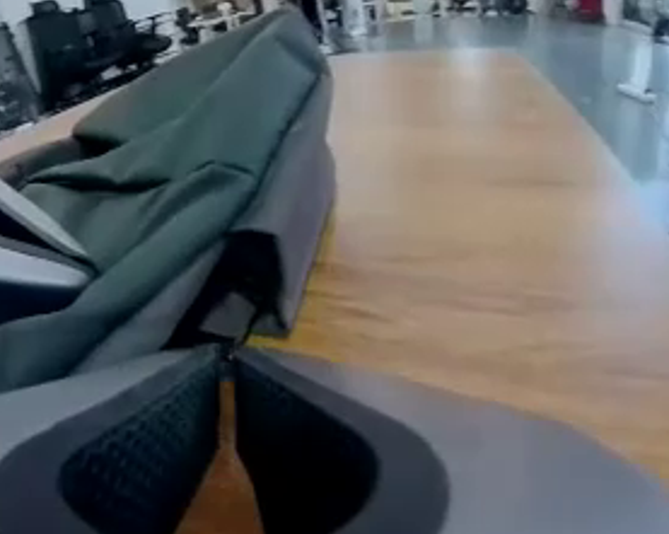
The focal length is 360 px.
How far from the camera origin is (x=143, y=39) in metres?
2.83

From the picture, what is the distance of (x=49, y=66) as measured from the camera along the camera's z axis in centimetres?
233.7

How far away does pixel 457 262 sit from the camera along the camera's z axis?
220mm

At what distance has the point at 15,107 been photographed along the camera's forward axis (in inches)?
47.30

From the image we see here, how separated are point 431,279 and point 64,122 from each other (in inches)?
33.33

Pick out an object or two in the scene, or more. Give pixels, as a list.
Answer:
- bag [170,177]

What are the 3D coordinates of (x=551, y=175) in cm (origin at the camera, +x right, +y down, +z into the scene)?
(17.2, -6.2, 27.5)

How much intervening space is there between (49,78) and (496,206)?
12.820 feet

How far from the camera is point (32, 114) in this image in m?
1.31

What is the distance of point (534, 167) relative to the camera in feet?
0.94

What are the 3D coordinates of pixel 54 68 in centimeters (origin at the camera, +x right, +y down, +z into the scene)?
(-258.0, -179.6, 238.0)

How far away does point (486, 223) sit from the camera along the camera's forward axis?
0.24 metres

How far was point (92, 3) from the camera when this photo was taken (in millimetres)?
2463
